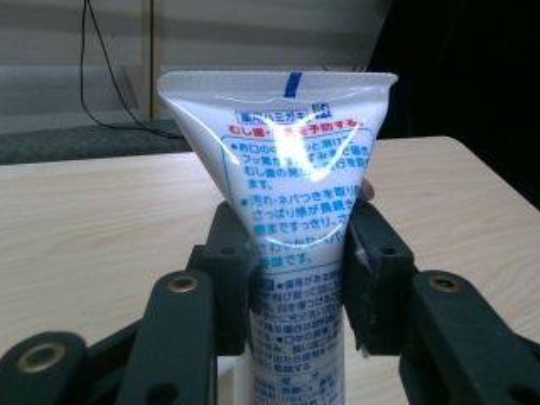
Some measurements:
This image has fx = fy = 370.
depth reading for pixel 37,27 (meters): 1.095
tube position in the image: 289,169
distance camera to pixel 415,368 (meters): 0.072
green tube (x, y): Green tube not visible
